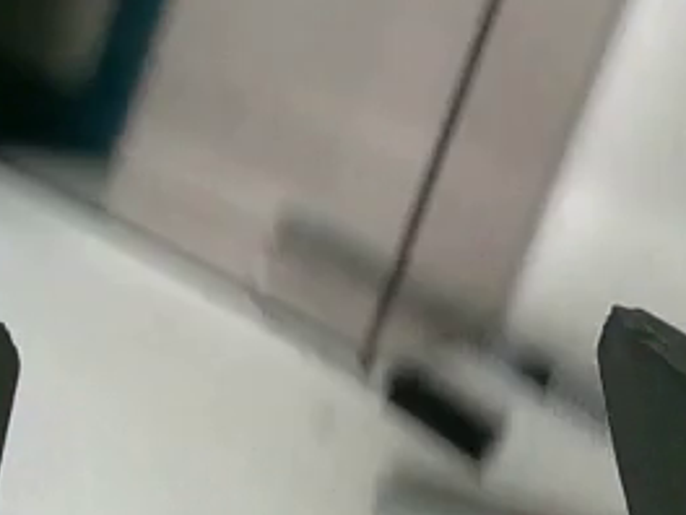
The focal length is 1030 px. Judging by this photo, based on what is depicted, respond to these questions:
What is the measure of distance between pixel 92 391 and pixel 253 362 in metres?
0.068

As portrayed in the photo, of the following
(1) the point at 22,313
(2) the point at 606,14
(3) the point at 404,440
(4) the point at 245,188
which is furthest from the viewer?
(1) the point at 22,313

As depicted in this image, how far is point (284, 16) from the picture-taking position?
1.022 feet

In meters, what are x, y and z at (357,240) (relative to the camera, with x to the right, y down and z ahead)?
(0.004, -0.005, 0.301)

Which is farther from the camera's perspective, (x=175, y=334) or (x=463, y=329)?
(x=175, y=334)

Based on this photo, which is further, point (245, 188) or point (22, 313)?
point (22, 313)

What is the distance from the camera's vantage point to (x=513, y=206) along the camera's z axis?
27.4 centimetres

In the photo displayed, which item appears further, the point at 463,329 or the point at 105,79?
the point at 105,79

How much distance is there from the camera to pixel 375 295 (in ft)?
0.976

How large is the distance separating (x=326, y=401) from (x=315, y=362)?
12 mm

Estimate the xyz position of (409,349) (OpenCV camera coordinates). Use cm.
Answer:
(1.9, 2.6, 29.3)

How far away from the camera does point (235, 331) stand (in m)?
0.323

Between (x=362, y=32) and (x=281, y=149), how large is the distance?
0.043 m

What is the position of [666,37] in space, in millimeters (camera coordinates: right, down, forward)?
(82, -56, 258)

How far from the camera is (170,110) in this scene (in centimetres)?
33.4

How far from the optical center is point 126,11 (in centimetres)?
34.1

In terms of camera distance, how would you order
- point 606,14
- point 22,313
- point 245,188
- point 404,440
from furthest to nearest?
point 22,313 → point 245,188 → point 404,440 → point 606,14

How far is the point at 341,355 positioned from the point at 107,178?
0.108 metres

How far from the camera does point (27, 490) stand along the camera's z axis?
368mm

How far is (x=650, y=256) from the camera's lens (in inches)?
10.30

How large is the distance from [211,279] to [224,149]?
4.1 centimetres

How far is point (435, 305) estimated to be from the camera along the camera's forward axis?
0.285 meters

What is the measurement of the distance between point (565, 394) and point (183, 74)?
0.515 feet
